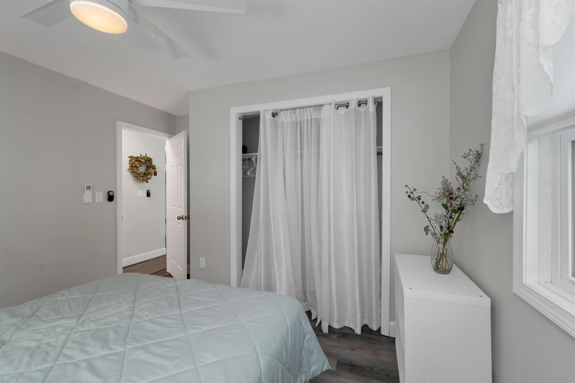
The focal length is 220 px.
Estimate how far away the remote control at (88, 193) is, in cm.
244.5
